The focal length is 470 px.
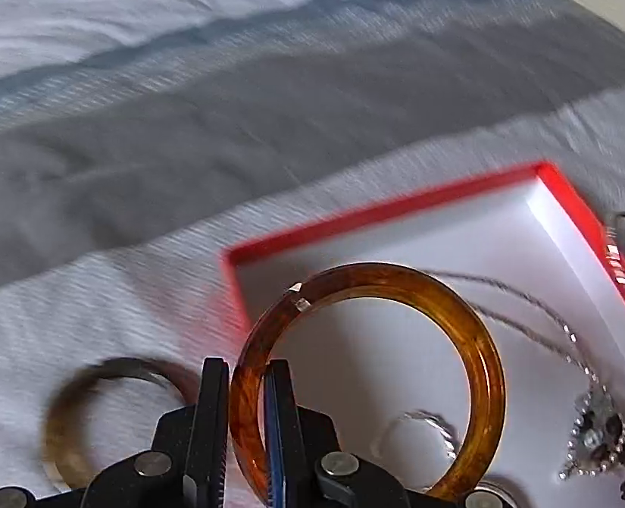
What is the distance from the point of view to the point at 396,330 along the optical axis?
23.4 cm

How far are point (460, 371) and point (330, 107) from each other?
0.701ft

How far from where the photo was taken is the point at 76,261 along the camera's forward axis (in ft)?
0.78

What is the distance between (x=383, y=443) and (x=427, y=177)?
16.7cm

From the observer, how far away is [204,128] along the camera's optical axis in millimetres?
317

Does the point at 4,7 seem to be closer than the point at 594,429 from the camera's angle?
No

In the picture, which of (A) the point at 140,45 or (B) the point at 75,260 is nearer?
(B) the point at 75,260

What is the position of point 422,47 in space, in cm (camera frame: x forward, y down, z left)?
(41.2, -19.7, -11.1)

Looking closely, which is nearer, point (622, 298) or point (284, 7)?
point (622, 298)

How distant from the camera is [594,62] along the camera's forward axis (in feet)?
1.47

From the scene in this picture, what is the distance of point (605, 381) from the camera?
220 mm

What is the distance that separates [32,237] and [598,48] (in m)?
0.64

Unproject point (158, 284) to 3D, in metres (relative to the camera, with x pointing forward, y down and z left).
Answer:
(0.235, 0.016, 0.080)

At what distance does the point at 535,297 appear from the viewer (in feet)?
0.82

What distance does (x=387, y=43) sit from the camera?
1.354 ft

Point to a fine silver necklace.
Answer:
(596, 434)

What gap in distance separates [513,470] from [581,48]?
19.97 inches

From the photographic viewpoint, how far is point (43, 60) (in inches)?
14.96

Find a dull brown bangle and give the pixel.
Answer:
(70, 410)
